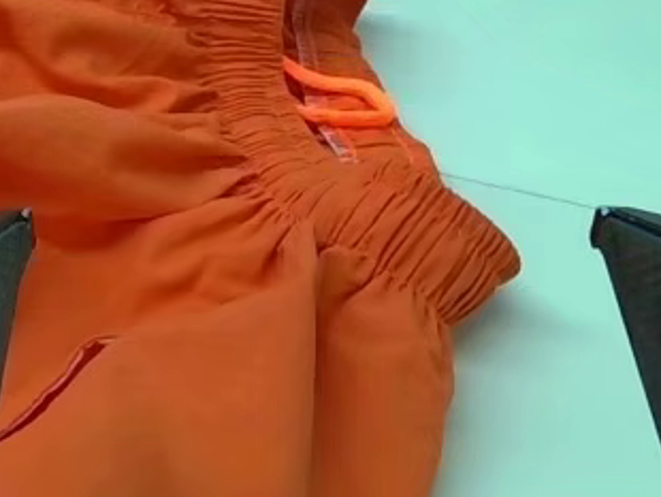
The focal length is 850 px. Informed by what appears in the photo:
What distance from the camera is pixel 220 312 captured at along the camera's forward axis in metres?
0.179

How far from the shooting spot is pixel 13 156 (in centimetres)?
20.5

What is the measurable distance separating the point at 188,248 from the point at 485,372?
7.8 cm

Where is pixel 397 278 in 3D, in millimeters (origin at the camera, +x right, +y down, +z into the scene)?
(16, 7, 206)

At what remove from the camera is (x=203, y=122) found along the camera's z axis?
0.267 metres

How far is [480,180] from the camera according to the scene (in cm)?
28.1

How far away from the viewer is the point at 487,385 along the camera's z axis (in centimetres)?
20.7

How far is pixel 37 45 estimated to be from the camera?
26.5 centimetres

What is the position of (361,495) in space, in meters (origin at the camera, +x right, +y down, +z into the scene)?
(0.005, 0.048, 0.171)

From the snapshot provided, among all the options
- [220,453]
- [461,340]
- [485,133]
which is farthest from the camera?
[485,133]

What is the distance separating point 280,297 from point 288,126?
0.104 metres

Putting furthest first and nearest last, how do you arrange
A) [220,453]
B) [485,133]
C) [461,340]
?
[485,133] → [461,340] → [220,453]

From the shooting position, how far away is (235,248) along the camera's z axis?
208 mm

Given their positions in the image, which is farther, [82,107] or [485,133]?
[485,133]

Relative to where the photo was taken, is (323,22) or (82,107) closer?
(82,107)

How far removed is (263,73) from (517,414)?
0.146 metres

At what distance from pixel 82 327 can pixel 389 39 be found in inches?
8.32

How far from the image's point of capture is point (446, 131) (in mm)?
302

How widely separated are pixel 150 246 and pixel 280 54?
0.366 ft

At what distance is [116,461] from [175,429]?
0.51 inches

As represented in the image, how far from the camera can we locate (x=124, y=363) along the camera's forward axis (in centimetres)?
16.6

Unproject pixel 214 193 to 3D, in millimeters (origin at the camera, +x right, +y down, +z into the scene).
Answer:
(-32, -15, 227)

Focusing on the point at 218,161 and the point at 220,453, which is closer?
the point at 220,453
